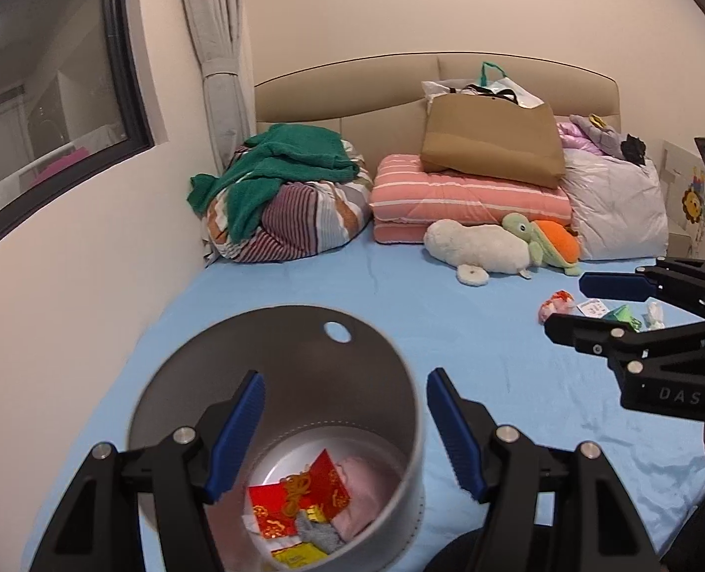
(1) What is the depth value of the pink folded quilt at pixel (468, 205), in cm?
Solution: I'd say 76.4cm.
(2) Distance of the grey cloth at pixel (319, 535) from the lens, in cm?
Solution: About 28.1cm.
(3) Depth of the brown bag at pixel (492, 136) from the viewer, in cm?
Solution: It's roughly 73.2cm from the lens.
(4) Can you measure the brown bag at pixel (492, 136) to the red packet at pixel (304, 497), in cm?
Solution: approx 93.9cm
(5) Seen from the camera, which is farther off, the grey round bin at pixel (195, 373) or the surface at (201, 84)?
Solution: the surface at (201, 84)
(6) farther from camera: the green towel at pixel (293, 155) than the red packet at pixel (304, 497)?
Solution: Yes.
